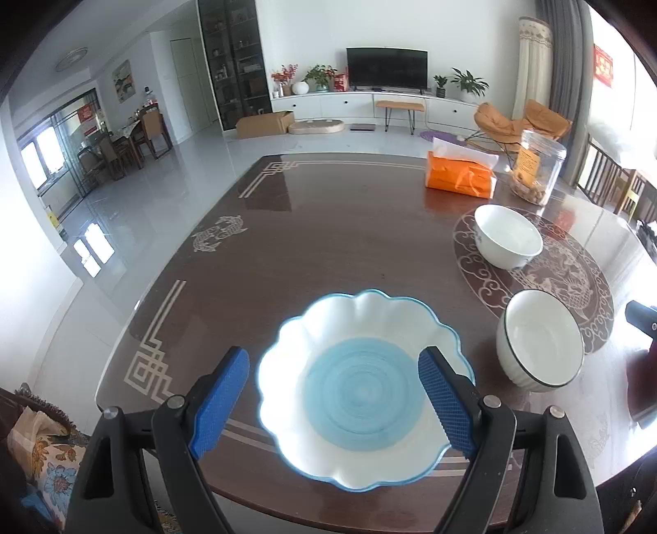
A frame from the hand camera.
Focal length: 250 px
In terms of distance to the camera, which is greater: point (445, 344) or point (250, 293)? point (250, 293)
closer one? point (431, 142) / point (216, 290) point (216, 290)
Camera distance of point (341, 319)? 0.249 metres
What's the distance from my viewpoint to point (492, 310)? 0.272 metres
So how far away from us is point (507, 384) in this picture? 0.210 metres
